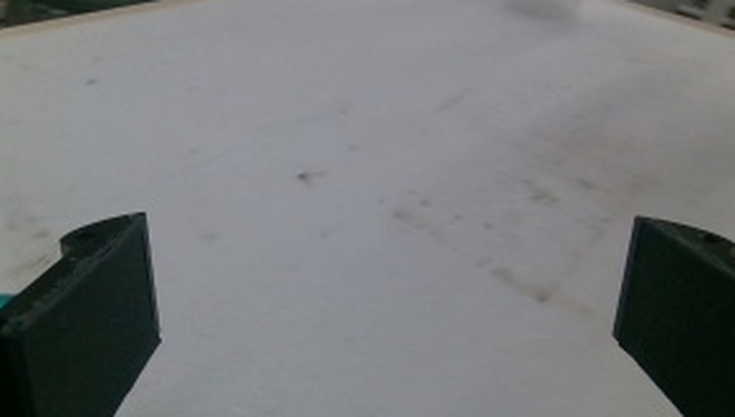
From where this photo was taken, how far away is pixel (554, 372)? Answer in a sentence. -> Seen from the camera, pixel (554, 372) lies at a depth of 187 mm.
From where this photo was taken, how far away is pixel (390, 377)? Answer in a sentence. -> Seen from the camera, pixel (390, 377) lies at a depth of 176 mm.
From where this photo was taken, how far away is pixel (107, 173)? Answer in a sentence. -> Seen from the camera, pixel (107, 173) lies at a depth of 247 mm.
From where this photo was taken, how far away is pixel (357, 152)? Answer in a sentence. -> Seen from the camera, pixel (357, 152) lies at a depth of 288 mm.
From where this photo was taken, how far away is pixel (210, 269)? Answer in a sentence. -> Seen from the camera, pixel (210, 269) lies at a depth of 206 mm.
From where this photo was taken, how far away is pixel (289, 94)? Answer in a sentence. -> Seen from the camera, pixel (289, 94) lies at a depth of 335 mm.
